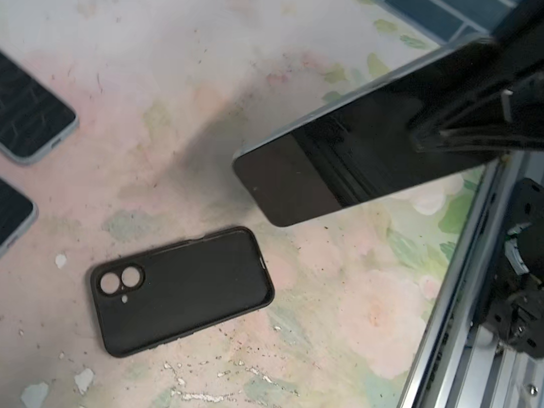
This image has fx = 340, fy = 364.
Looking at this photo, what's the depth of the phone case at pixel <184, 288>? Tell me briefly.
Roughly 280 millimetres from the viewpoint.
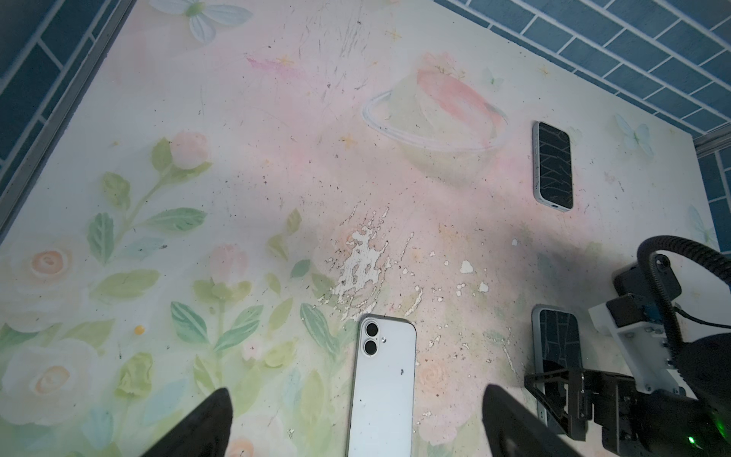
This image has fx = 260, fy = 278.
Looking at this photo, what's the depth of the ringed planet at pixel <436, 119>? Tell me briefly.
Roughly 406 millimetres from the viewpoint.
